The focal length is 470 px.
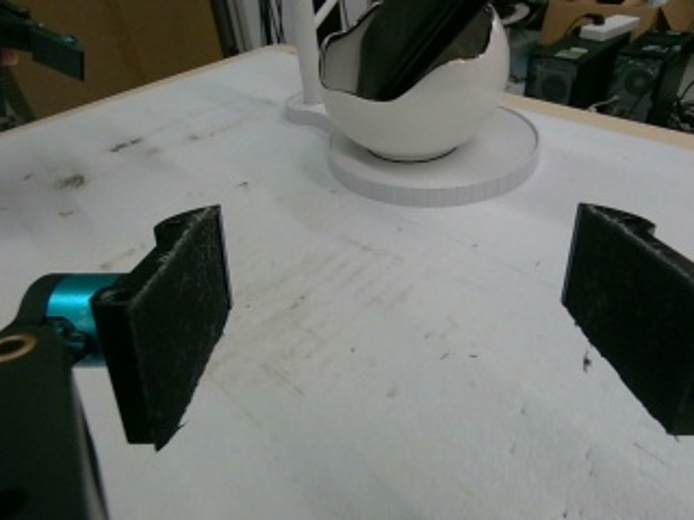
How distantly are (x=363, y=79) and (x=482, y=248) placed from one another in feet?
0.517

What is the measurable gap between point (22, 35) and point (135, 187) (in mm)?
123

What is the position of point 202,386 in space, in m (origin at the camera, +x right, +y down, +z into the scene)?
(-0.068, 0.060, 0.224)

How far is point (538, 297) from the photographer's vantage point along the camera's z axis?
0.246 m

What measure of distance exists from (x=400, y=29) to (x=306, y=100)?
0.156 m

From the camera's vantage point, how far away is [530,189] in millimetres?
327

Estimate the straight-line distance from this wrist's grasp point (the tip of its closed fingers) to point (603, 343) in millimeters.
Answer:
46

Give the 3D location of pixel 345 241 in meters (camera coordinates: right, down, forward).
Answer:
(-0.001, -0.012, 0.301)

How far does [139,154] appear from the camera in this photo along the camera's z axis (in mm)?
434

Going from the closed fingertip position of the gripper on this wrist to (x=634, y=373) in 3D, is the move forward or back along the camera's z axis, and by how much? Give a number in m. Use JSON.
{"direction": "back", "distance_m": 0.025}

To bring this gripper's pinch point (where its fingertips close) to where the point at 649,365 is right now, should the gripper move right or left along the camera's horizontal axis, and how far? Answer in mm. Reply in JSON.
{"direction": "right", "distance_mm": 42}

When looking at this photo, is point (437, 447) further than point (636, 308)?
Yes

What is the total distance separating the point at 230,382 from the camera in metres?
0.225

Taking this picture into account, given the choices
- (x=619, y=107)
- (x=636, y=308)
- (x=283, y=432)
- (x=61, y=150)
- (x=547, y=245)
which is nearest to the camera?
(x=636, y=308)

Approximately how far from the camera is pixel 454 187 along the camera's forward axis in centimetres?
31.5

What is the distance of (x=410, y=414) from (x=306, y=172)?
0.230 metres

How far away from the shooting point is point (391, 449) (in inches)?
7.48

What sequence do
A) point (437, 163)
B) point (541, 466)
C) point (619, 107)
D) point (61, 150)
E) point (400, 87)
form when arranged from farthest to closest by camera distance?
point (619, 107), point (61, 150), point (437, 163), point (400, 87), point (541, 466)

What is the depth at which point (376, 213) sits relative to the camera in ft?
1.057

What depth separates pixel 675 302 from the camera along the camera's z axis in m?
0.075

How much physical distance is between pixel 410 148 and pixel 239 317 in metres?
0.163

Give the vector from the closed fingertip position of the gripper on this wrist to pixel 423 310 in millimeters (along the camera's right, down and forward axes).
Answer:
(29, 20, 135)

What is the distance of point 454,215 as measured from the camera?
31.2 centimetres

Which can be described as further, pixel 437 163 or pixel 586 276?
pixel 437 163

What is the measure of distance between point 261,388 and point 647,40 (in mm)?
1785

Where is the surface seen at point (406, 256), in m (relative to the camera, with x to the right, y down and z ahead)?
(0.036, -0.002, 0.283)

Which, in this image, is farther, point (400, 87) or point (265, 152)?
point (265, 152)
